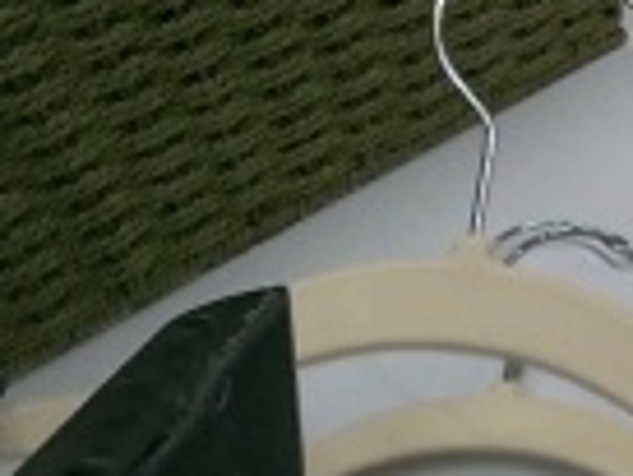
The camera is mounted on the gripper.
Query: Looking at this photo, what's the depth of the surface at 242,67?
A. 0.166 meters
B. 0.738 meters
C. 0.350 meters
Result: C
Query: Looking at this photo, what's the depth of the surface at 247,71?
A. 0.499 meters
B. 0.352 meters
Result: B
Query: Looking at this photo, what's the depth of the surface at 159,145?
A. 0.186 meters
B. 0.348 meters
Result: B
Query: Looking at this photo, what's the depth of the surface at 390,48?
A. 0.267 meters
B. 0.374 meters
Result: B
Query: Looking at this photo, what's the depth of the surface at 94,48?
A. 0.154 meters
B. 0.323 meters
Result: B
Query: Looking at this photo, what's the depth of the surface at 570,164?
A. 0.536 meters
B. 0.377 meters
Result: B
